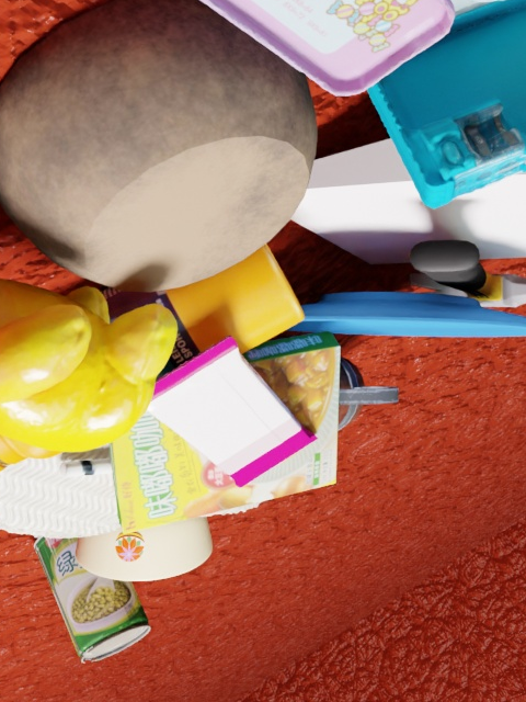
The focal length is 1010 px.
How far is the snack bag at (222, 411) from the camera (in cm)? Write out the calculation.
Edges: (183, 363), (271, 468)
Real size ≈ 9.0 cm
Apparent size = √((271 - 183)² + (468 - 363)²) = 137 px
Depth = focal length × real size / apparent size = 1010 × 9.0 / 137 = 66.4 cm
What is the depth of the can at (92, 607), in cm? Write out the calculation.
Edges: (67, 539), (115, 654)
Real size ≈ 11.5 cm
Apparent size = √((115 - 67)² + (654 - 539)²) = 125 px
Depth = focal length × real size / apparent size = 1010 × 11.5 / 125 = 92.9 cm
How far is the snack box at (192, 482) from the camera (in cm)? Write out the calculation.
Edges: (112, 468), (339, 402)
Real size ≈ 17.3 cm
Apparent size = √((339 - 112)² + (468 - 402)²) = 236 px
Depth = focal length × real size / apparent size = 1010 × 17.3 / 236 = 74.0 cm
